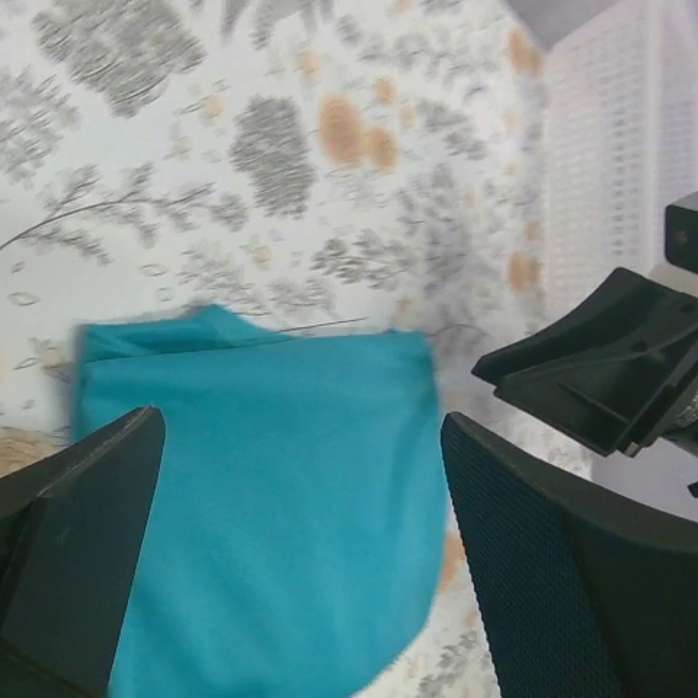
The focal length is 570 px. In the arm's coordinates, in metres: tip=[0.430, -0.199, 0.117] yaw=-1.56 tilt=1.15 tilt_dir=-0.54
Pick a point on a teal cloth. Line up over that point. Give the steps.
Teal cloth: pixel (293, 551)
Spot straight below the gripper: (113, 404)
Error right in the picture ≈ 0.085 m
Error up in the picture ≈ -0.072 m
Picture right, in the arm's axes = (cos(yaw), sin(yaw)) = (cos(-1.56), sin(-1.56)) = (0.011, -1.000)
Picture up, in the arm's axes = (-sin(yaw), cos(yaw)) = (1.000, 0.011)
Move = error right × picture right + error up × picture up = 0.085 × (0.011, -1.000) + (-0.072) × (1.000, 0.011) = (-0.071, -0.086) m
New position = tip + move = (0.430, -0.199) + (-0.071, -0.086) = (0.359, -0.285) m
Distance to move = √((-0.071)² + (-0.086)²) = 0.112 m
Lined up already (within 0.02 m)? 0.112 ≥ 0.02, so no
